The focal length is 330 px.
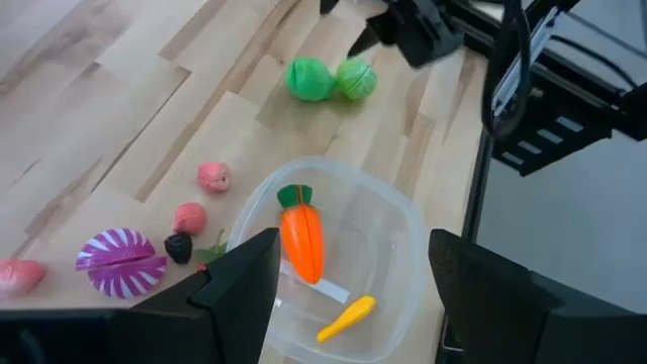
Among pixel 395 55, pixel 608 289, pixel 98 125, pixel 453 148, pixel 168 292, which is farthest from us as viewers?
pixel 608 289

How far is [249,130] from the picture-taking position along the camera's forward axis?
0.362 meters

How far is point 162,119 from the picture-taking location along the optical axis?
1.115 ft

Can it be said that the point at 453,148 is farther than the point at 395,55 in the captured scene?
No

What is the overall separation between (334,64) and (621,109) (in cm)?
48.9

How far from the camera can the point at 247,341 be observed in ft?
0.247

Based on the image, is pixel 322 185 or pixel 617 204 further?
pixel 617 204

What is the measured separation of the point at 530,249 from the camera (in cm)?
146.0

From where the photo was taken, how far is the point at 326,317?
12.12 inches

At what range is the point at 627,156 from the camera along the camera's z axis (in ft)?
6.215

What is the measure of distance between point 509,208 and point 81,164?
5.338ft

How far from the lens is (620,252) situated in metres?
1.596

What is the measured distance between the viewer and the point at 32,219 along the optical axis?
276mm

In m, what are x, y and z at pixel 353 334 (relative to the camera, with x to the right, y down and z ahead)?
(0.026, 0.141, 0.308)

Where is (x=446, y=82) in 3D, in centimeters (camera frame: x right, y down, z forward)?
(17.5, -14.9, 47.5)

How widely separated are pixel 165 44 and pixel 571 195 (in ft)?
6.360
